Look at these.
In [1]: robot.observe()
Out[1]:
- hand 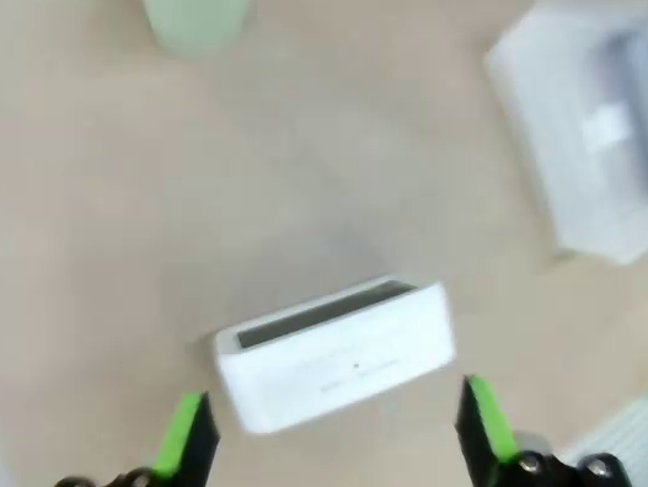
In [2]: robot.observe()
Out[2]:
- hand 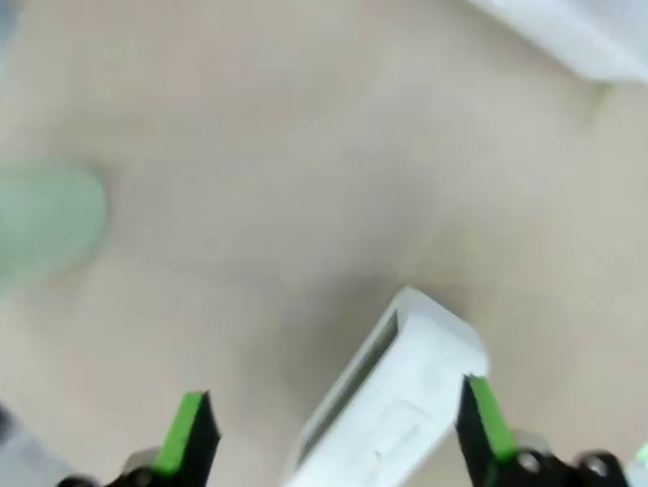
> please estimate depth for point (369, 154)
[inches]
10.0 inches.
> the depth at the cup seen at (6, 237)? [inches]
7.3 inches.
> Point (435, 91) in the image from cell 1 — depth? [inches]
13.2 inches.
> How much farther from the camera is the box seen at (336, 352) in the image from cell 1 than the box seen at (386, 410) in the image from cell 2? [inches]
1.2 inches.
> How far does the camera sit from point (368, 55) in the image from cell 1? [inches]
12.6 inches.
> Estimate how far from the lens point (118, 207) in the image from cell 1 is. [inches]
10.6 inches.
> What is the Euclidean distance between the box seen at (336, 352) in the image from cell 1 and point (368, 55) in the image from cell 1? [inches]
8.7 inches.
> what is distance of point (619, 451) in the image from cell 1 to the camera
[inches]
22.6 inches.
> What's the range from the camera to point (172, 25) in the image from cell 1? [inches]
9.5 inches.
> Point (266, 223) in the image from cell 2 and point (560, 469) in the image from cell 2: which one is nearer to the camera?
Point (560, 469) in the image from cell 2.
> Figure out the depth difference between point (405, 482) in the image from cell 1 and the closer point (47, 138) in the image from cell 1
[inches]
2.6 inches.
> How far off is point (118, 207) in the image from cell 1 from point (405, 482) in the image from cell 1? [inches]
11.9 inches.
